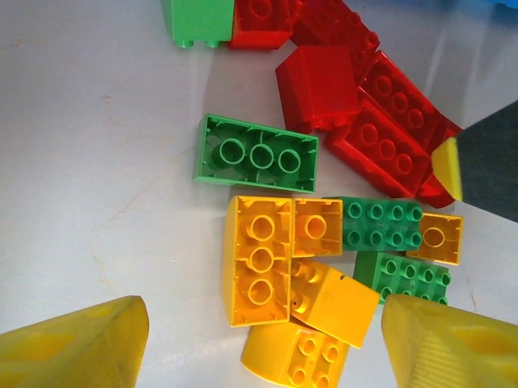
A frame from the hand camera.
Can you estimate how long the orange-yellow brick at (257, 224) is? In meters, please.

Roughly 0.063 m

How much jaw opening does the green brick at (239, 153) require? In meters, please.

Roughly 0.031 m

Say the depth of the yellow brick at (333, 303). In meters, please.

Roughly 0.165 m

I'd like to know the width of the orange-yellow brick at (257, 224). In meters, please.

Roughly 0.034 m

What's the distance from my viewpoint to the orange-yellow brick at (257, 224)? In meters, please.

Roughly 0.164 m

